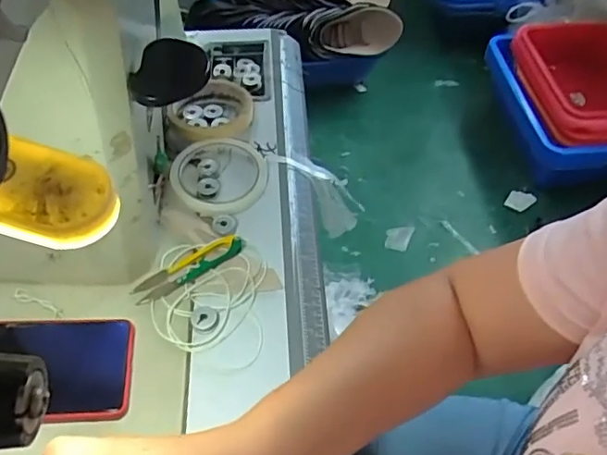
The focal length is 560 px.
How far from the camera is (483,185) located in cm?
146.7

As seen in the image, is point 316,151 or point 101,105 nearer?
point 101,105

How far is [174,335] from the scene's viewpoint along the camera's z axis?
0.452 m

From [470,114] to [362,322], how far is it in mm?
1376

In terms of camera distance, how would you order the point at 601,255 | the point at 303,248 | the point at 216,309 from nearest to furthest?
the point at 601,255
the point at 216,309
the point at 303,248

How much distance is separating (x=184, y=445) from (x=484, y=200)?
1.334 m

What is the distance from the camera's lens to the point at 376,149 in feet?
5.419

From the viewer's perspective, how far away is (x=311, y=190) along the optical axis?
580 mm

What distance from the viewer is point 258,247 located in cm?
51.0

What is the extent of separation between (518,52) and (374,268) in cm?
68.9

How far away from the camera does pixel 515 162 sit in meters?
1.494

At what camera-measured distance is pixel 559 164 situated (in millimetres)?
1291

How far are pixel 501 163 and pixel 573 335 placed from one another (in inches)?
49.61

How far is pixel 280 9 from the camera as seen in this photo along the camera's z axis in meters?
1.581

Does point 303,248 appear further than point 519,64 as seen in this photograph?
No

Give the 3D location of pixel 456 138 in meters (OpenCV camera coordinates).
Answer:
(0.433, -0.253, 1.573)

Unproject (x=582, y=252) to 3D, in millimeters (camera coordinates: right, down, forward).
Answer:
(155, 14, 308)

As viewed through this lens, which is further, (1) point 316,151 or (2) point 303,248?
(1) point 316,151

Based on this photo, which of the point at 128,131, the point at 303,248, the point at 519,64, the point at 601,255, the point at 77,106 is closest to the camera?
the point at 601,255

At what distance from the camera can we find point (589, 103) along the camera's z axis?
1.494 metres

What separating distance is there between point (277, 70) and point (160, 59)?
0.334m

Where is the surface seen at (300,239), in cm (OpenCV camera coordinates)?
(-0.3, 1.1, 52.7)

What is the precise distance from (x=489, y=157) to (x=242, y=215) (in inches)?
45.13
